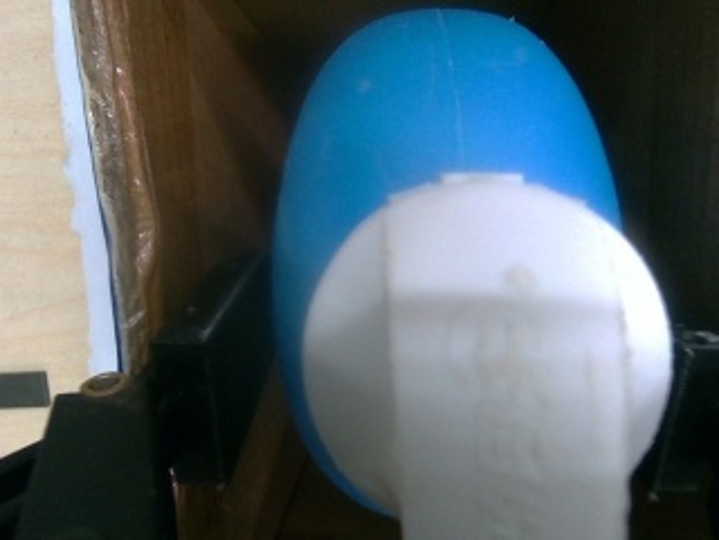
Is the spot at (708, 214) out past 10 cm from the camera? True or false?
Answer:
False
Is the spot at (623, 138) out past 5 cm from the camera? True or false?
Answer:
True
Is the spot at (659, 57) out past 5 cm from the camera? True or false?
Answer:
True
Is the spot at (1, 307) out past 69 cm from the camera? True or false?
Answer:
False
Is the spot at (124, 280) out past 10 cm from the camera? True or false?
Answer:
False
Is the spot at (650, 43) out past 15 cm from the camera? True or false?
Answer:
False
